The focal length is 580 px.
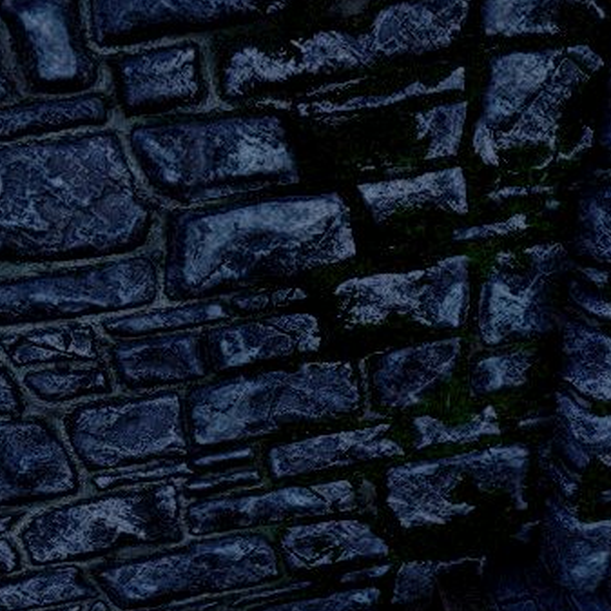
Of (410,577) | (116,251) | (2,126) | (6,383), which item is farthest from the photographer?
(410,577)

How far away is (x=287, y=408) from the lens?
3.02 meters

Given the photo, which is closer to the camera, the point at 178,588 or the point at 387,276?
the point at 387,276

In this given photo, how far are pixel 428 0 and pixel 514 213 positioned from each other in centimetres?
102

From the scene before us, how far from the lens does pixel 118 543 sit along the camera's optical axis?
10.8ft

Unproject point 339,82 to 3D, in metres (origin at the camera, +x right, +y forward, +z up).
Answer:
(0.14, 2.24, 0.90)

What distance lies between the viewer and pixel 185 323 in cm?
269

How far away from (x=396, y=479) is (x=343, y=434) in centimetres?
44

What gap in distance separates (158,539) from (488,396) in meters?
1.89

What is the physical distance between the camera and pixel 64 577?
336 centimetres

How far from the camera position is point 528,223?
2.71m

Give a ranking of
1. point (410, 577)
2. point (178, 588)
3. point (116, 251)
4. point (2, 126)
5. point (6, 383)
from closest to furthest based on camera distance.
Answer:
point (2, 126) → point (116, 251) → point (6, 383) → point (178, 588) → point (410, 577)

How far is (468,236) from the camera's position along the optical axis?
2.69m

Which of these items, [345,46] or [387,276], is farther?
[387,276]

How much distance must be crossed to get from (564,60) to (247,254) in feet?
5.08

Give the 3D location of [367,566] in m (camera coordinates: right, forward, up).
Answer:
(0.32, 3.65, -1.42)

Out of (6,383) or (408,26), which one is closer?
(408,26)

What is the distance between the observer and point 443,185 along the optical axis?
2544 millimetres

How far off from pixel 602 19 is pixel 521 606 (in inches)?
120

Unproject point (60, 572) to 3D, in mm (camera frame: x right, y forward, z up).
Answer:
(-1336, 3332, -1402)

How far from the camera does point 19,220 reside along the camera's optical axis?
2311 millimetres

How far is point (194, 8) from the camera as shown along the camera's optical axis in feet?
6.57

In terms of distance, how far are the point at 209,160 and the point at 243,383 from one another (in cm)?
113
